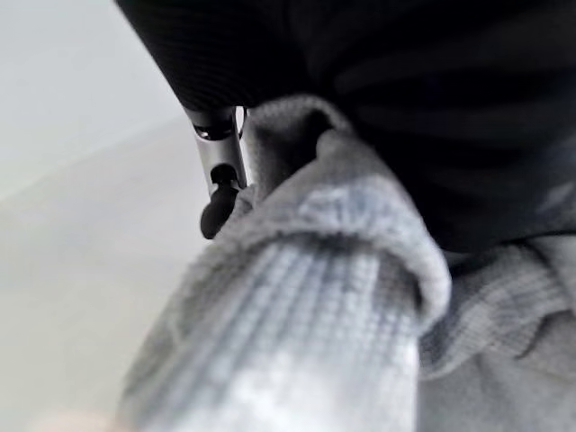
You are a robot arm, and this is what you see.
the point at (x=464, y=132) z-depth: 5.4 cm
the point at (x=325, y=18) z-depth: 5.1 cm
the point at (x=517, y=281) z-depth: 7.6 cm
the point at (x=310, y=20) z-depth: 5.3 cm
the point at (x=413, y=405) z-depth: 6.5 cm
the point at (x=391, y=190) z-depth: 6.1 cm
